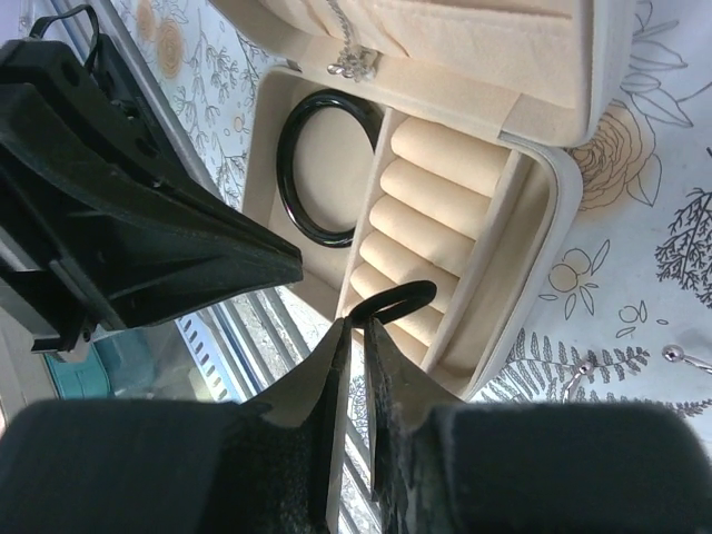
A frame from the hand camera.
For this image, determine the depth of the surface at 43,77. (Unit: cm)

Its depth is about 13 cm.

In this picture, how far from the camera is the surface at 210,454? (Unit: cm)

I'd say 3 cm.

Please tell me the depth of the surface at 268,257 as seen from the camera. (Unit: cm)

It's about 19 cm away.

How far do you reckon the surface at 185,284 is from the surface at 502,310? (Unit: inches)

Somewhere around 5 in.

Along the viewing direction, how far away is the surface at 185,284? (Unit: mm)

It's 188 mm away.

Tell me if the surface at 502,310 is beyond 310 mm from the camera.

no

